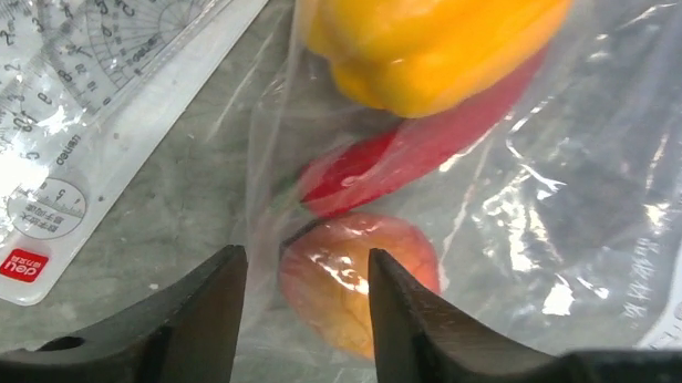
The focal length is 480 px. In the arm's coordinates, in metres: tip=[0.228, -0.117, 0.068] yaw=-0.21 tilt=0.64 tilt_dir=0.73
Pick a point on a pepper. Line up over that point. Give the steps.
Pepper: pixel (432, 6)
Spot straight below the gripper: (250, 186)
Offset right in the picture ≈ 0.036 m
Offset up in the picture ≈ 0.072 m
Picture right, in the arm's axes = (cos(yaw), sin(yaw)) = (cos(-0.21), sin(-0.21)) = (0.978, -0.208)
Picture up, in the arm's axes = (-sin(yaw), cos(yaw)) = (0.208, 0.978)
Move = offset right × picture right + offset up × picture up = 0.036 × (0.978, -0.208) + 0.072 × (0.208, 0.978) = (0.050, 0.063) m
Goal = tip + move = (0.228, -0.117) + (0.050, 0.063) = (0.278, -0.054) m
Distance to move = √(0.050² + 0.063²) = 0.080 m
Lined up to begin with (within 0.02 m)? 0.080 ≥ 0.02, so no
